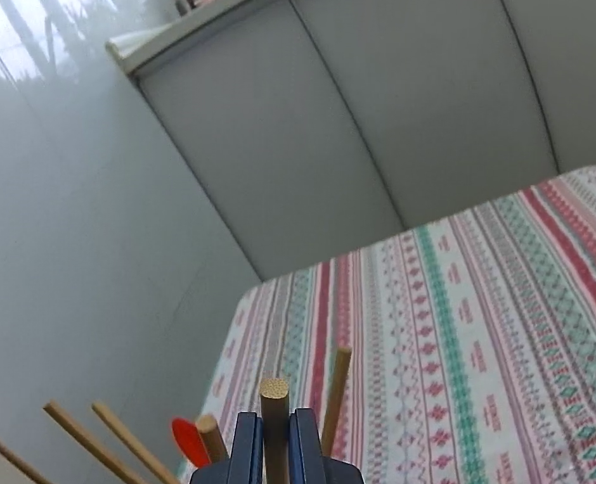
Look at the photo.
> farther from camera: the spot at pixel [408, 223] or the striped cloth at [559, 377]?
spot at pixel [408, 223]
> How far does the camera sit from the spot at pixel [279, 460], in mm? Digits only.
104
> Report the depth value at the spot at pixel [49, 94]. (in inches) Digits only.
25.5
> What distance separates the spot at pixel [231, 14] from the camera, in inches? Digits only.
33.3
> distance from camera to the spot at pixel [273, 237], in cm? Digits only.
105.8
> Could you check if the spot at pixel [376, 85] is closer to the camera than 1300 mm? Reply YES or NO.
YES.
